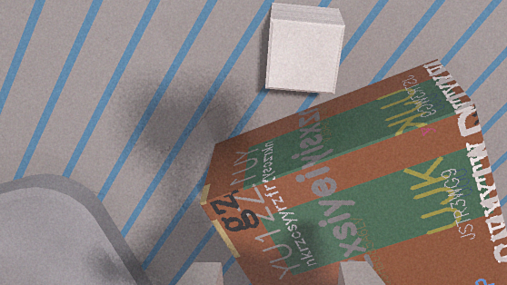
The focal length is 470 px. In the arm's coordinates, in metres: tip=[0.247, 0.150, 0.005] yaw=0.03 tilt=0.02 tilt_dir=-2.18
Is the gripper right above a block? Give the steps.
Block: pixel (303, 48)
Where the gripper would land: (283, 116)
Error right in the picture ≈ 0.007 m
Error up in the picture ≈ 0.042 m
Picture right, in the arm's axes = (cos(yaw), sin(yaw)) = (cos(0.03), sin(0.03)) = (1.000, 0.030)
Picture up, in the arm's axes = (-sin(yaw), cos(yaw)) = (-0.030, 1.000)
Move = error right × picture right + error up × picture up = 0.007 × (1.000, 0.030) + 0.042 × (-0.030, 1.000) = (0.006, 0.042) m
Target = tip + move = (0.247, 0.150) + (0.006, 0.042) = (0.253, 0.192) m
Distance to move = √(0.006² + 0.042²) = 0.042 m
Lined up (within 0.02 m)? 0.042 ≥ 0.02, so no
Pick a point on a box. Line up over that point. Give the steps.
Box: pixel (375, 205)
Where the gripper would land: (283, 116)
Error right in the picture ≈ 0.037 m
Error up in the picture ≈ -0.014 m
Picture right, in the arm's axes = (cos(yaw), sin(yaw)) = (cos(0.03), sin(0.03)) = (1.000, 0.030)
Picture up, in the arm's axes = (-sin(yaw), cos(yaw)) = (-0.030, 1.000)
Move = error right × picture right + error up × picture up = 0.037 × (1.000, 0.030) + (-0.014) × (-0.030, 1.000) = (0.037, -0.013) m
Target = tip + move = (0.247, 0.150) + (0.037, -0.013) = (0.284, 0.137) m
Distance to move = √(0.037² + (-0.013)²) = 0.039 m
Lined up already (within 0.02 m)? 0.039 ≥ 0.02, so no
